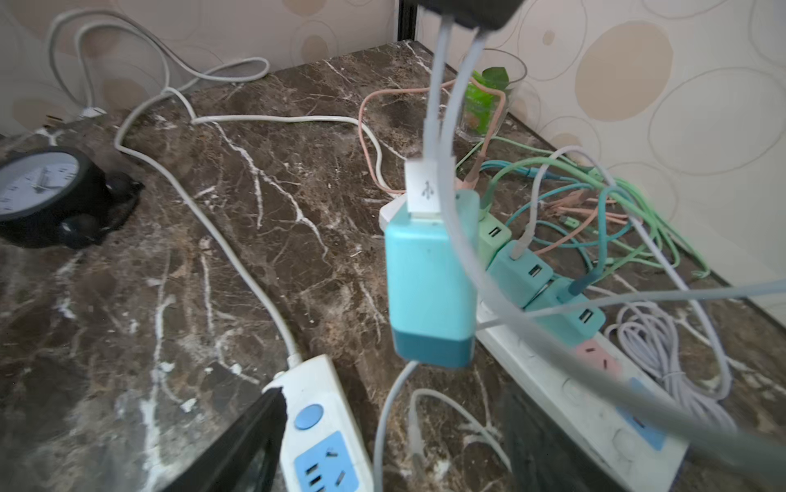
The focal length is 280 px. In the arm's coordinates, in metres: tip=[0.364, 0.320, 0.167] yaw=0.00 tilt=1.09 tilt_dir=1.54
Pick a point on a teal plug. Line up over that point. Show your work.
Teal plug: at (522, 275)
Spot straight below the gripper: (381, 433)
Error right in the image: about 0.104 m
Error up in the image: about 0.093 m
Image right, in the arm's axes = (cos(yaw), sin(yaw)) = (cos(0.00), sin(0.00)) = (1.000, 0.000)
Image up, in the arm's axes = (-sin(yaw), cos(yaw)) = (0.000, 1.000)
Move = error right * image right + error up * image up = 0.104 * (1.000, 0.000) + 0.093 * (0.000, 1.000) = (0.104, 0.093) m
Goal = tip + move = (0.364, 0.320) + (0.104, 0.093) = (0.468, 0.413) m
Length of the move = sqrt(0.104^2 + 0.093^2) = 0.140 m
Lined up before moving (within 0.02 m)? 0.140 >= 0.02, so no
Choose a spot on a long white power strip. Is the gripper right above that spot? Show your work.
Long white power strip: at (640, 455)
Spot straight below the gripper: (381, 433)
Error right in the image: about 0.182 m
Error up in the image: about -0.011 m
Image right, in the arm's axes = (cos(yaw), sin(yaw)) = (cos(0.00), sin(0.00)) = (1.000, 0.000)
Image up, in the arm's axes = (-sin(yaw), cos(yaw)) = (0.000, 1.000)
Move = error right * image right + error up * image up = 0.182 * (1.000, 0.000) + (-0.011) * (0.000, 1.000) = (0.182, -0.011) m
Goal = tip + move = (0.364, 0.320) + (0.182, -0.011) = (0.546, 0.309) m
Length of the move = sqrt(0.182^2 + (-0.011)^2) = 0.182 m
Lined up (within 0.02 m)? 0.182 >= 0.02, so no
